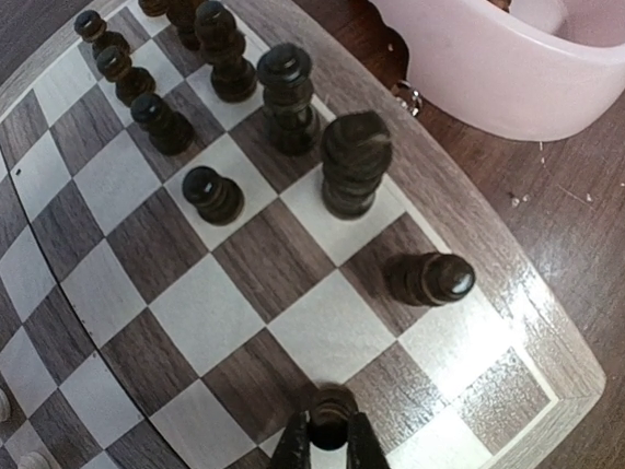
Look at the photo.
Q1. Given 3 in, is the spot at (414, 278) nearer the camera than that? Return a boolean.
A1. false

Q2. I'm trying to figure out how much farther back the spot at (373, 384) is than the spot at (321, 418). Any idea (inches)? Answer in a sentence.
A2. Along the optical axis, the spot at (373, 384) is offset behind the spot at (321, 418) by 0.9 in.

Q3. Would you say the spot at (418, 293) is behind the spot at (217, 223), depth-wise, from the camera's view? Return a boolean.
A3. false

Q4. Find the depth of the spot at (157, 26). (Unit: inches) Answer in a sentence.
A4. The distance between the camera and the spot at (157, 26) comes out to 5.2 in.

Q5. Work out how far the spot at (94, 346) is from the camera's viewpoint. (Unit: inches) Answer in a sentence.
A5. The picture puts the spot at (94, 346) at a depth of 4.6 in.

Q6. Please give distance of the spot at (94, 346) from the spot at (418, 293). (Unit: inches) Answer in a sentence.
A6. The spot at (418, 293) lies at a distance from the spot at (94, 346) of about 4.5 in.

